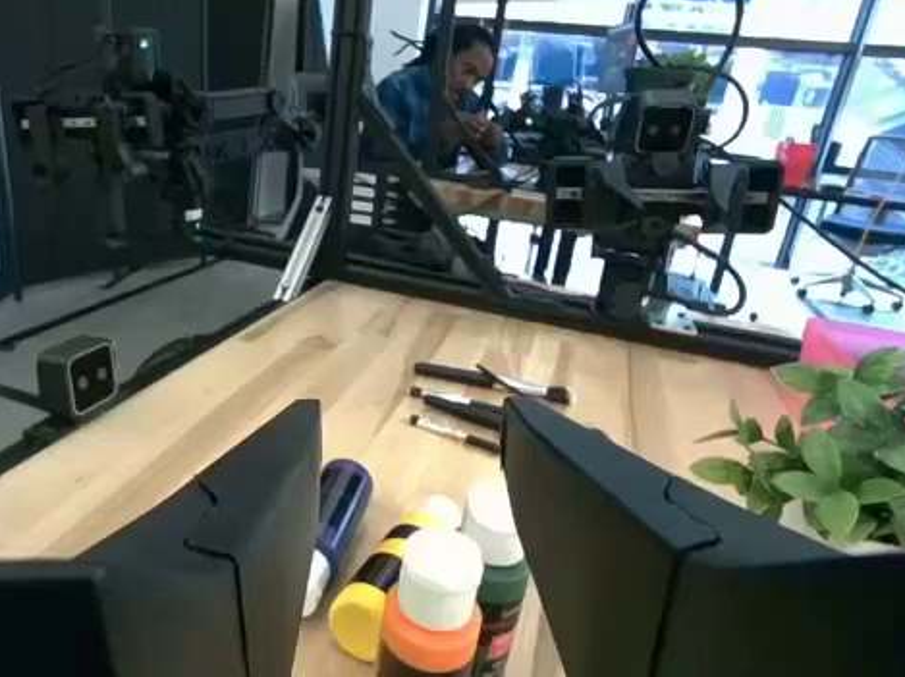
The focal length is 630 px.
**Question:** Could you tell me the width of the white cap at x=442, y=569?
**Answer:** 0.9 inches

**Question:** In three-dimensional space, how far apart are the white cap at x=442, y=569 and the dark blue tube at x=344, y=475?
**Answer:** 6.5 inches

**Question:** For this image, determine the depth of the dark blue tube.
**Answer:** 14.2 inches

